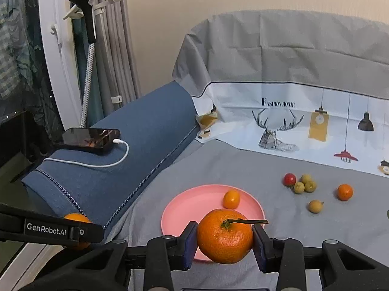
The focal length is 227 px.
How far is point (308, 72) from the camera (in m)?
0.640
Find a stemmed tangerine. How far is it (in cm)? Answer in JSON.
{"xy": [225, 235], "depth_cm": 12.3}
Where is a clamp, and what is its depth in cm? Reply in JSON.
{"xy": [90, 23], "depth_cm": 58.5}
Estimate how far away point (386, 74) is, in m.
0.560
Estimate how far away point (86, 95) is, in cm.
71.4
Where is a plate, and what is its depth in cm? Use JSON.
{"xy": [185, 205], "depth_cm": 47.1}
